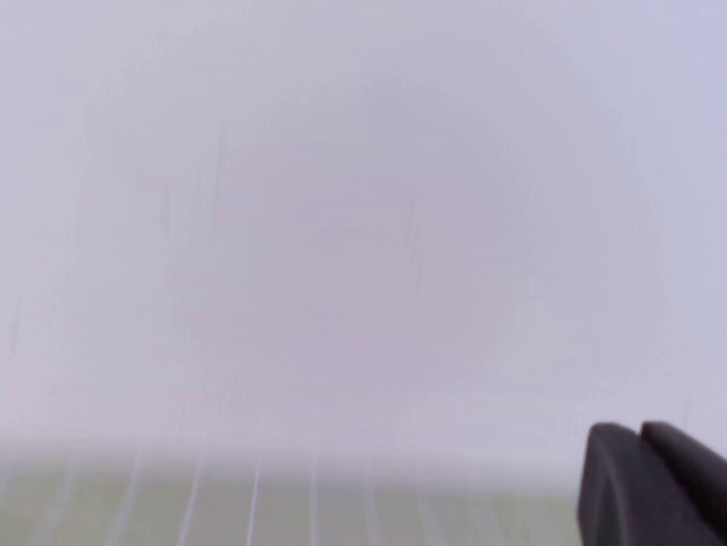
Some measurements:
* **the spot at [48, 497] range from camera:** 52 cm.
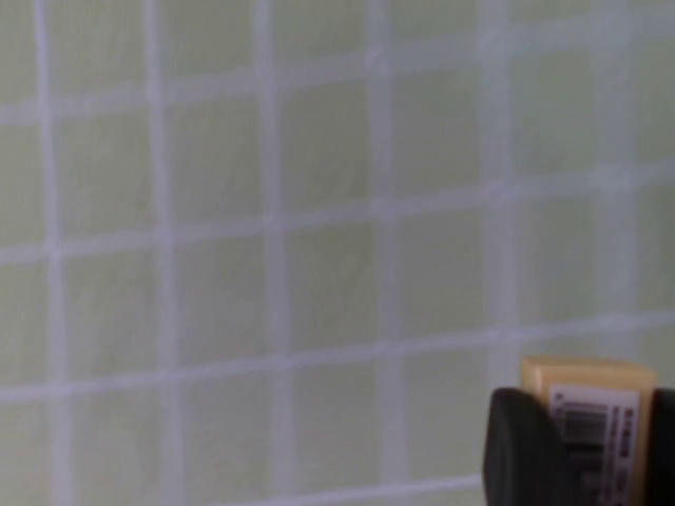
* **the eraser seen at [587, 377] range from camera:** 11 cm.
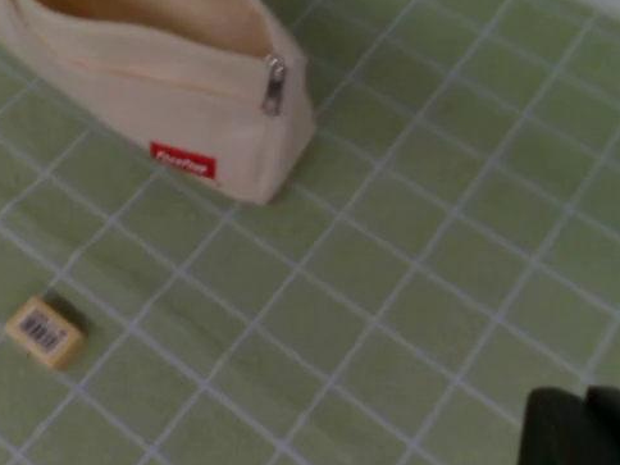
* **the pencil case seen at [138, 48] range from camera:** 36 cm.
